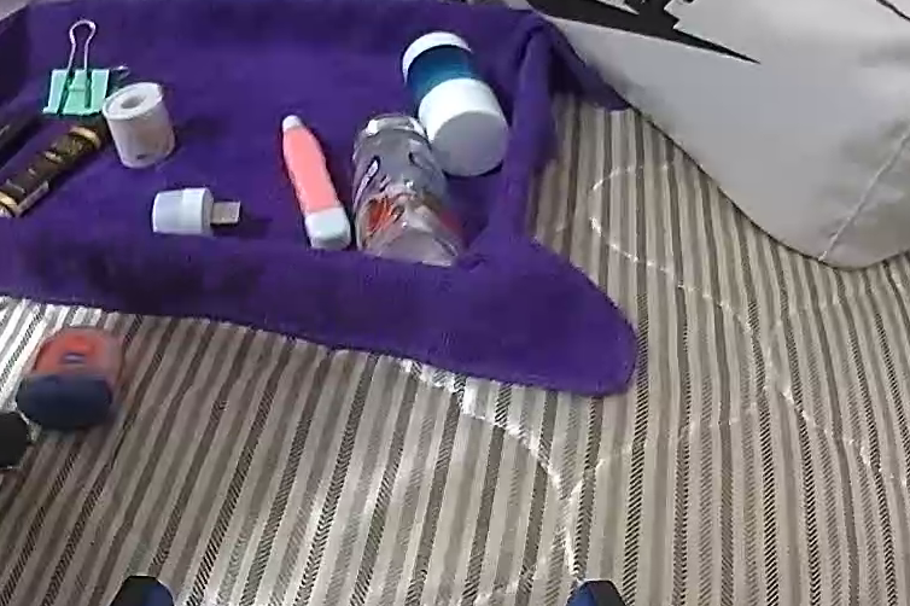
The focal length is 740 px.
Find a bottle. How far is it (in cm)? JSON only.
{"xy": [404, 220], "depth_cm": 24.2}
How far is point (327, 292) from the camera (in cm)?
24.7
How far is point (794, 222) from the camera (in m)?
0.273
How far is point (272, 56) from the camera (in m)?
0.378
